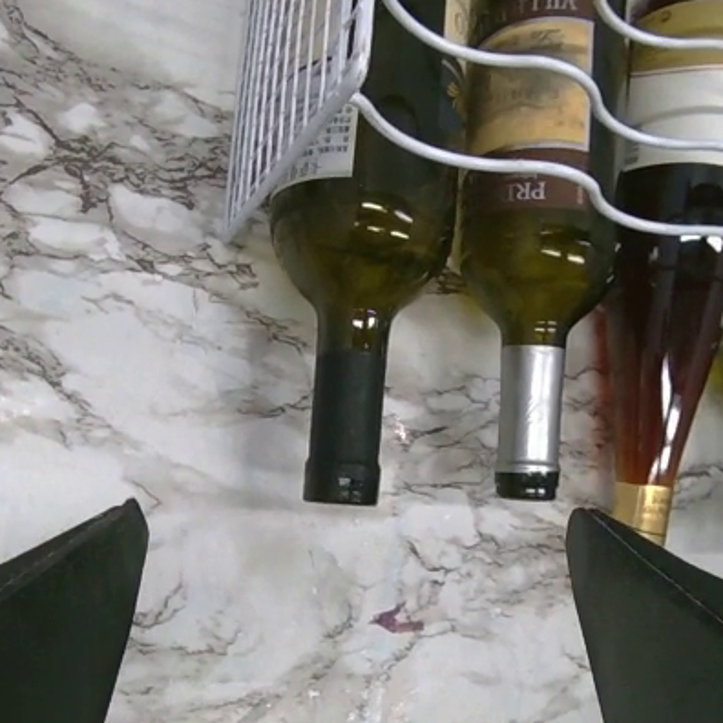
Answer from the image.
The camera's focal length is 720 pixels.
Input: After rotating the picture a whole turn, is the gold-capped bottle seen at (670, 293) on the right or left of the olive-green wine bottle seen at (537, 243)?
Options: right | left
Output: right
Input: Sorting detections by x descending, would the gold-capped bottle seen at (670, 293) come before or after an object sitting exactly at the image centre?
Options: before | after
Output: before
